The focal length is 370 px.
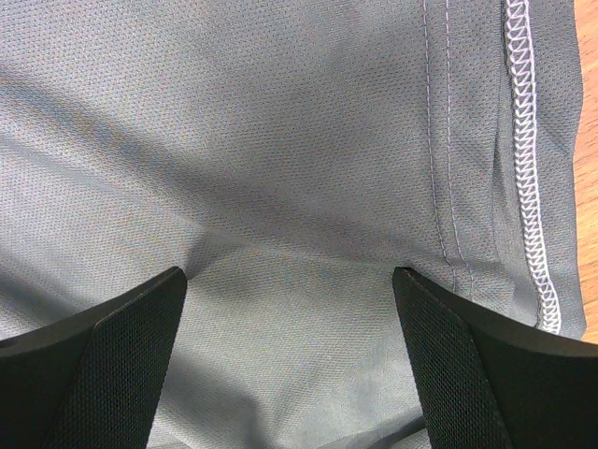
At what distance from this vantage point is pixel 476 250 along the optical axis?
0.472ft

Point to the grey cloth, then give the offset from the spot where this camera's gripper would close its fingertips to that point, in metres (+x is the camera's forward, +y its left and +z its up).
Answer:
[299, 141], offset (-0.022, -0.005, 0.049)

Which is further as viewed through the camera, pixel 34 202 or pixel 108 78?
pixel 34 202

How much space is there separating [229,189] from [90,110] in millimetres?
55

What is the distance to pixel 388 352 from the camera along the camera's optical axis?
0.566 feet

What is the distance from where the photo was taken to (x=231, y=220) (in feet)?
0.472

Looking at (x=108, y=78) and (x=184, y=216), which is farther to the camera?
(x=184, y=216)

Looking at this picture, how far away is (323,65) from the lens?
0.379ft

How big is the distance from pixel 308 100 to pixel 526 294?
0.119m

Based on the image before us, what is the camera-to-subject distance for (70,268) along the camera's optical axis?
160 millimetres

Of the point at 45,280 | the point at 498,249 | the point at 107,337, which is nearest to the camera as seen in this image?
the point at 107,337

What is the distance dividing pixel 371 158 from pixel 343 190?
0.015 metres

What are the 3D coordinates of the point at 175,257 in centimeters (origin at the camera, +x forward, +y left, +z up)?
(15.4, 5.3, -1.3)

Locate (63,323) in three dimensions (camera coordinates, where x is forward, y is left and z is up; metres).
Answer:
(0.093, 0.061, -0.025)

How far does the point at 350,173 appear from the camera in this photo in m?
0.132

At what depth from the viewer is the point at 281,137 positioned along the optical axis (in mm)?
127

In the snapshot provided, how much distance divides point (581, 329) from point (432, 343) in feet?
0.320

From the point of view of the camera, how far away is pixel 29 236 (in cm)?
15.3
